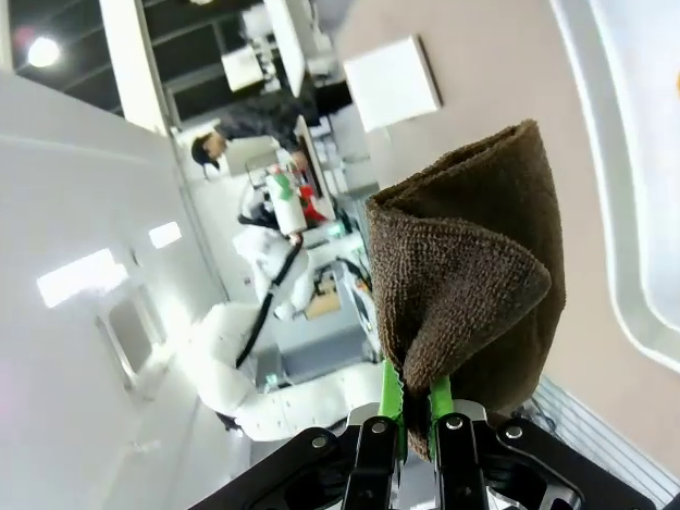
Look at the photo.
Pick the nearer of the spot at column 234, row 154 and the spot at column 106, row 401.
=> The spot at column 106, row 401.
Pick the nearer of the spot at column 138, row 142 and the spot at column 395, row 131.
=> The spot at column 395, row 131.
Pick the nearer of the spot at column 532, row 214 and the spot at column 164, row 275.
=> The spot at column 532, row 214.
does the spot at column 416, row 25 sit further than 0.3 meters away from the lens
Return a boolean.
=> True
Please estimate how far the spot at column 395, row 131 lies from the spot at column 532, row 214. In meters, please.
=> 0.63 meters.
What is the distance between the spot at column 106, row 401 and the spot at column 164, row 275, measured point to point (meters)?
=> 1.88 meters.
